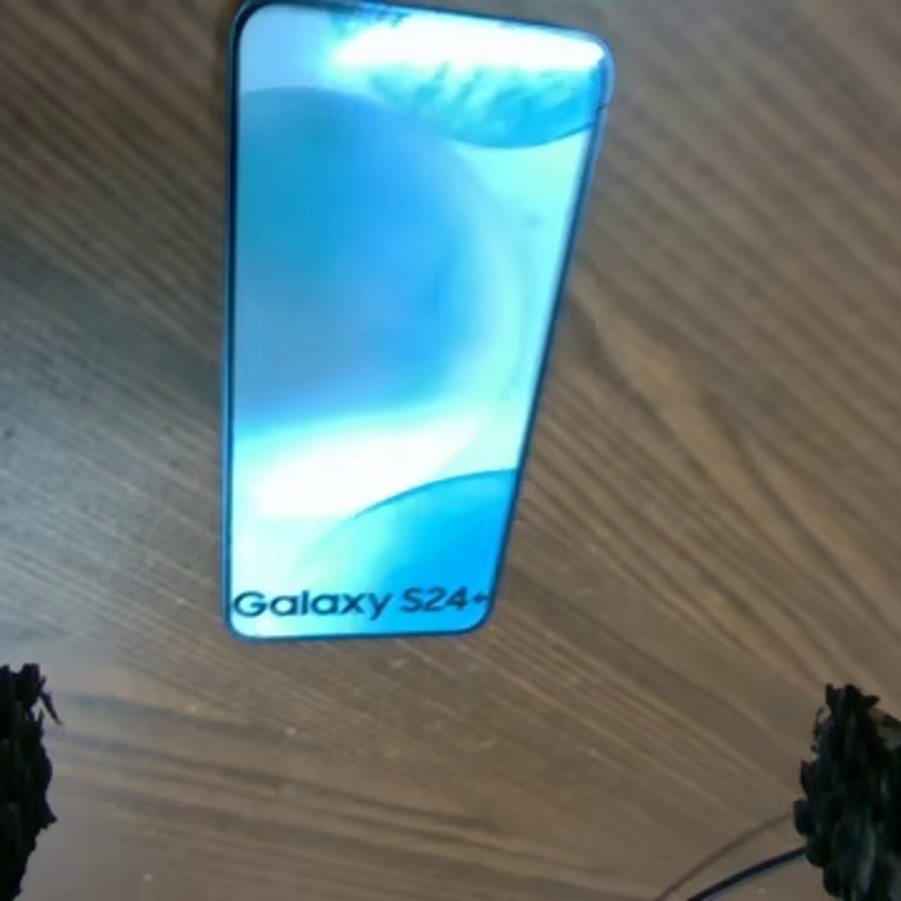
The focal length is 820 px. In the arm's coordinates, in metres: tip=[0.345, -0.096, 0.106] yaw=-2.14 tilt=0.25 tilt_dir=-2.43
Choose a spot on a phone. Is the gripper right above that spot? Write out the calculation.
Phone: pixel (416, 113)
Going straight down, the gripper lands at: (323, 368)
Offset right in the picture ~ 0.021 m
Offset up in the picture ~ 0.054 m
Picture right, in the arm's axes = (cos(yaw), sin(yaw)) = (cos(-2.14), sin(-2.14)) = (-0.539, -0.842)
Picture up, in the arm's axes = (-sin(yaw), cos(yaw)) = (0.842, -0.539)
Move = offset right * picture right + offset up * picture up = 0.021 * (-0.539, -0.842) + 0.054 * (0.842, -0.539) = (0.034, -0.047) m
Goal = tip + move = (0.345, -0.096) + (0.034, -0.047) = (0.379, -0.143) m
Distance to move = sqrt(0.034**2 + (-0.047)**2) = 0.058 m
Lined up (within 0.02 m)? 0.058 >= 0.02, so no
